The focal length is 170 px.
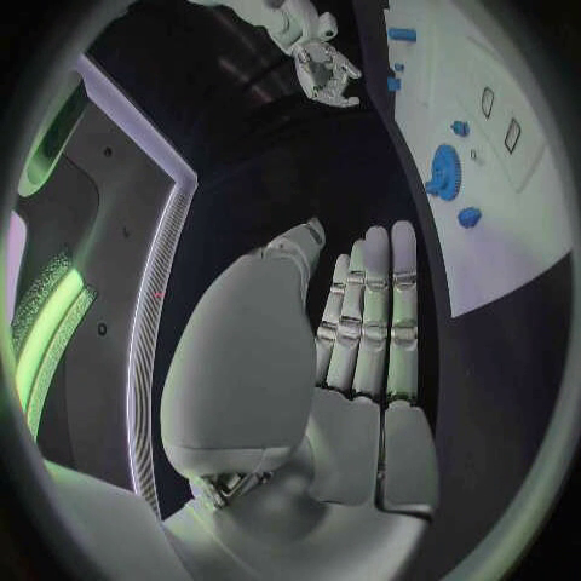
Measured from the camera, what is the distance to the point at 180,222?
4.474ft

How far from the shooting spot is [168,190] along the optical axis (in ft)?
4.040

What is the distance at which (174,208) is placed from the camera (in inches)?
51.25

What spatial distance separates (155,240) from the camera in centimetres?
114.1
